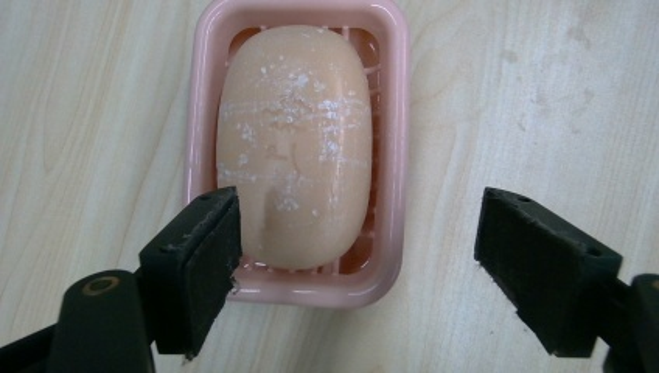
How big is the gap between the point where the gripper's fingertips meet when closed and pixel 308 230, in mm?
20

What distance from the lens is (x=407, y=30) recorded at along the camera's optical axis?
0.419 feet

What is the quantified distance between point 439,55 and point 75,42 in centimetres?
18.4

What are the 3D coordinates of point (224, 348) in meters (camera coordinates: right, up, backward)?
(-0.049, -0.077, -0.159)

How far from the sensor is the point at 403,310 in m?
0.15

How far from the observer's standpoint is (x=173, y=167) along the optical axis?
16.5cm

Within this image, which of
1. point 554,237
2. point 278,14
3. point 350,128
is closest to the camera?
point 554,237

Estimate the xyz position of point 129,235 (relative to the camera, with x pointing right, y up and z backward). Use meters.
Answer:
(-0.098, -0.025, -0.165)

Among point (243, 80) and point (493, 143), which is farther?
point (493, 143)

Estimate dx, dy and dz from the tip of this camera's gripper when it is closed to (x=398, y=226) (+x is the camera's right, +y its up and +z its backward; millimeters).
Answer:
(15, -8, -11)

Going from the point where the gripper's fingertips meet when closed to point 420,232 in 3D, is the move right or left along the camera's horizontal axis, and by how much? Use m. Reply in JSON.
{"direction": "right", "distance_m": 0.032}

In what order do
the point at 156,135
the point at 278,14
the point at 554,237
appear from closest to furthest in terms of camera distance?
the point at 554,237
the point at 278,14
the point at 156,135

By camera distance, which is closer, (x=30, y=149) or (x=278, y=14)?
(x=278, y=14)

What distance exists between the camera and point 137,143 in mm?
167

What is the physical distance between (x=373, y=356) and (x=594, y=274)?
113 millimetres

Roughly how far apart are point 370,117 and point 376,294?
0.214ft

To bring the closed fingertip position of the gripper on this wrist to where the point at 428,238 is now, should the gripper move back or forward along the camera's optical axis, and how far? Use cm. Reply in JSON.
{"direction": "forward", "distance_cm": 4.2}

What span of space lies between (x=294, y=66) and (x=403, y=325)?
0.397 feet

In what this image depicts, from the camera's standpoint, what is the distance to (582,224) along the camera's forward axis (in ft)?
0.49

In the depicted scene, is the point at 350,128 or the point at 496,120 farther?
the point at 496,120

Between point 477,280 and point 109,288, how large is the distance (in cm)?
14.3

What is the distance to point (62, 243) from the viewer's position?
168 millimetres

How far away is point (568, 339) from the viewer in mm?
69

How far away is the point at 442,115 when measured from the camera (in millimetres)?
157

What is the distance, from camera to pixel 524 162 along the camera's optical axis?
0.503 ft

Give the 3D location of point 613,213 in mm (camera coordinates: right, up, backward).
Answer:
(128, -12, -149)
